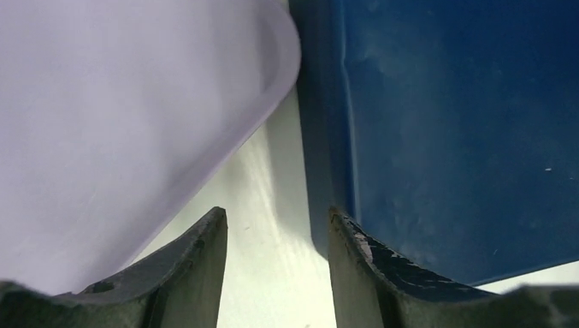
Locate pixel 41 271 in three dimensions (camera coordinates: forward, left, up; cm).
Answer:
(18.1, 12.5, -5.4)

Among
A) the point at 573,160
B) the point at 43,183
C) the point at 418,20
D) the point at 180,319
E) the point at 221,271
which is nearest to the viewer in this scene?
the point at 180,319

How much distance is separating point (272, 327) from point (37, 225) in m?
0.142

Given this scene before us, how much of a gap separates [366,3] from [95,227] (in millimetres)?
167

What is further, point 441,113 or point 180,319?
point 441,113

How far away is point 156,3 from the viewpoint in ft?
0.614

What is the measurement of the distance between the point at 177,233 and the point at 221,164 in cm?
4.5

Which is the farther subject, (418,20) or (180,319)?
(418,20)

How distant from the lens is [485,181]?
0.182 m

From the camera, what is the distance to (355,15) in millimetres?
147

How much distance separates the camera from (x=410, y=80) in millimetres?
159

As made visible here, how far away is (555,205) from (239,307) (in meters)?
0.184

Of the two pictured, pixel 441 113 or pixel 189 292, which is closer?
pixel 189 292

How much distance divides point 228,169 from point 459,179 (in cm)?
11.9

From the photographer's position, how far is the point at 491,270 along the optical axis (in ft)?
0.614

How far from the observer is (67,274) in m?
0.185

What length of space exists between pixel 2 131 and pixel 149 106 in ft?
0.223

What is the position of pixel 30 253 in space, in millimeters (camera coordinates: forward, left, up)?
(179, 129, -44)

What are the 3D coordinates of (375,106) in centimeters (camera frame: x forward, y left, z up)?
(15.5, -3.5, 2.4)

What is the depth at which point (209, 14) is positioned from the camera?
0.642ft

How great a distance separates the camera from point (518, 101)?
0.179 m

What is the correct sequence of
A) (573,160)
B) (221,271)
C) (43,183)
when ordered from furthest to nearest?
(573,160) → (43,183) → (221,271)

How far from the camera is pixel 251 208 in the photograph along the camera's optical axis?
214 mm
